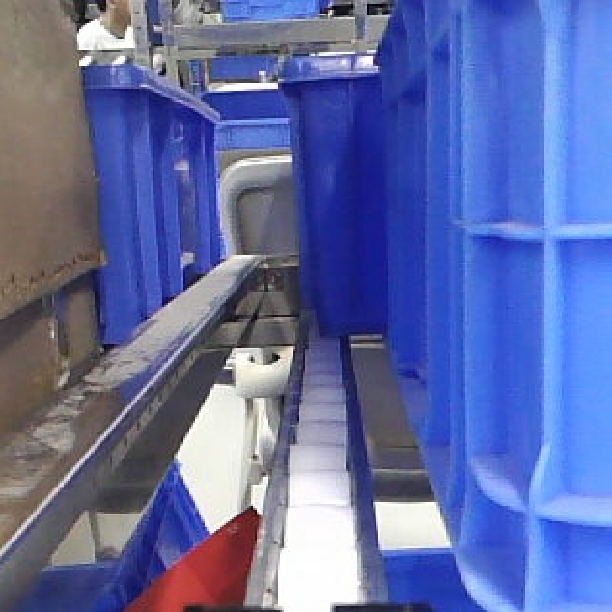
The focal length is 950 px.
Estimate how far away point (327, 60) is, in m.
0.566
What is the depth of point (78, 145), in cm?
53.0
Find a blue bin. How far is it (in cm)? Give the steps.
Location: (333, 93)
Edges: (327, 57), (357, 333)
Apparent size = √((357 − 327)² + (333 − 57)²) = 278 px
True size ≈ 16.9 cm
Distance = focal length × true size ÷ apparent size = 950 × 16.9 ÷ 278 = 57.8 cm
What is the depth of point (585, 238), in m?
0.184
